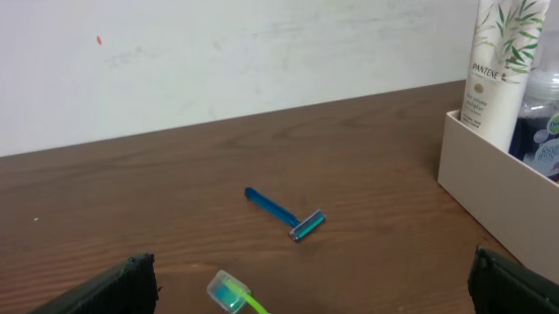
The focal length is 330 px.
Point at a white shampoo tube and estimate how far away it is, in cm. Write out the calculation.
Pixel: (513, 5)
Endpoints: (471, 54), (529, 70)
Size in the image = sqrt((529 - 471)**2 + (70 - 54)**2) = 60 px
True size ~ 5.1 cm
Distance from the camera = focal length * true size / size in the image = 330 * 5.1 / 60 = 28.0 cm
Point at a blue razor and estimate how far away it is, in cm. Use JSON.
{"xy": [305, 227], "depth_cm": 33.7}
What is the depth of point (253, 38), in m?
0.545
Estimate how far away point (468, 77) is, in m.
0.313
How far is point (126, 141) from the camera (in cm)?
56.9
